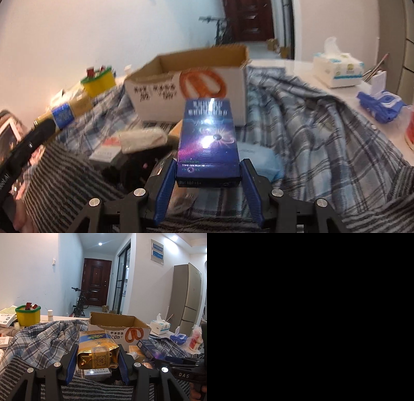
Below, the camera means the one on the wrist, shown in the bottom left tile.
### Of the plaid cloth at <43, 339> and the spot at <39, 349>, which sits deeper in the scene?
The plaid cloth at <43, 339>

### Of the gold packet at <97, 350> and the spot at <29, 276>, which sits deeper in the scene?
The spot at <29, 276>

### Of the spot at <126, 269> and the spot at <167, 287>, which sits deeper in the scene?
The spot at <126, 269>

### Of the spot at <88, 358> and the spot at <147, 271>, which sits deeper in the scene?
The spot at <147, 271>

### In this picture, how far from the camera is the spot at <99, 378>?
16.9cm

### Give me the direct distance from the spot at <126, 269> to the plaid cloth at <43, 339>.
256.3cm

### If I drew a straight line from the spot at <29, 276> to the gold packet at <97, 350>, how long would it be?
97.0cm

